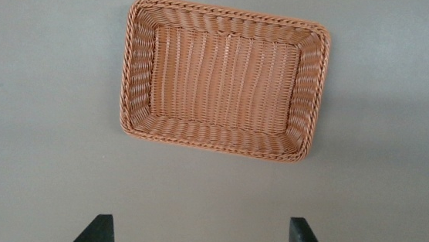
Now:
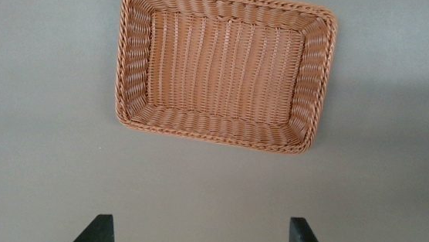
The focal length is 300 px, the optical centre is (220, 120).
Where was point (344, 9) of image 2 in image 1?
[337, 25]
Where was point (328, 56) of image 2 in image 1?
[322, 69]
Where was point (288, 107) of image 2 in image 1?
[285, 118]
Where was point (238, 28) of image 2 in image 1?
[237, 42]
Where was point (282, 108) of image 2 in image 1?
[280, 118]
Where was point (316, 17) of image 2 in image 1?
[311, 32]
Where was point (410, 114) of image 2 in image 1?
[402, 124]
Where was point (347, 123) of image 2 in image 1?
[342, 132]
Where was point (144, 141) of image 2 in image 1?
[147, 150]
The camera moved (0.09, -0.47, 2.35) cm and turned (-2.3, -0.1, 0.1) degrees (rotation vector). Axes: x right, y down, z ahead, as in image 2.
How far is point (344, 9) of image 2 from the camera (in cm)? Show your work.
Same point in image 1: (337, 25)
Lens distortion: small
Without the rotation = (337, 25) rotated by (2.3, 0.1, -0.1) degrees = (339, 11)
Parallax in x = 339 - 344 = -5 px, too small to triangulate
Depth by eye: about 51.3 cm
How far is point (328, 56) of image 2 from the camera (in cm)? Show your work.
Same point in image 1: (322, 69)
Lens distortion: small
Without the rotation = (322, 69) rotated by (2.3, 0.1, -0.1) degrees = (323, 56)
Parallax in x = 323 - 328 = -5 px, too small to triangulate
Depth by eye: about 47.3 cm
